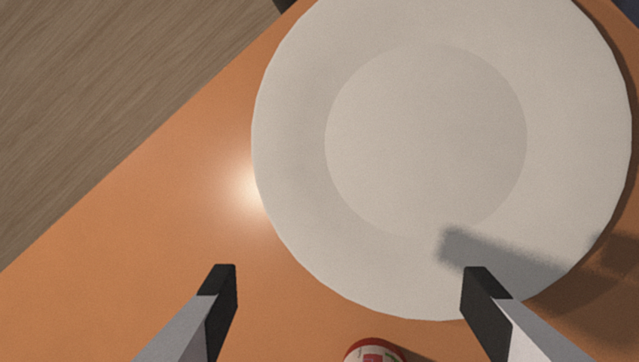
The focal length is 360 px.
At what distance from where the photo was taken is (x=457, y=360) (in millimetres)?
284

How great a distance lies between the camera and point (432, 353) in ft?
0.942

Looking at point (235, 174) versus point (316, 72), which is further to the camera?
point (235, 174)

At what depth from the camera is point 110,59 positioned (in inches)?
46.12

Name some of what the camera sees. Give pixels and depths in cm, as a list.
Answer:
- plate (440, 146): 28.2 cm

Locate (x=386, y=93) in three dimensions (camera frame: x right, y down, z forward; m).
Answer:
(0.054, -0.070, 0.290)

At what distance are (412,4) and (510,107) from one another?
0.356 feet

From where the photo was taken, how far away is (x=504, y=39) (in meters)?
0.269

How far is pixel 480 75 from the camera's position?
27.7 cm

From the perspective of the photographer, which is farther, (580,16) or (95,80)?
(95,80)

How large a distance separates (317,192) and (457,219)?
0.111 metres

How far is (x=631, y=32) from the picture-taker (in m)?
0.261

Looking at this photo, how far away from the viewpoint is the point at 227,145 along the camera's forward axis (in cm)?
32.0

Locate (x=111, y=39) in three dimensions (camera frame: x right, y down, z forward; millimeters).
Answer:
(-674, -459, 1171)

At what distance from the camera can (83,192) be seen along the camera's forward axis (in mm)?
1191

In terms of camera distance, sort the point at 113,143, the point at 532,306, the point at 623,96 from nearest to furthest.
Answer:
the point at 623,96 < the point at 532,306 < the point at 113,143

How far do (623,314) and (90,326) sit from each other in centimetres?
45.1

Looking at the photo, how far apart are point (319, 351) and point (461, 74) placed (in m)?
0.253
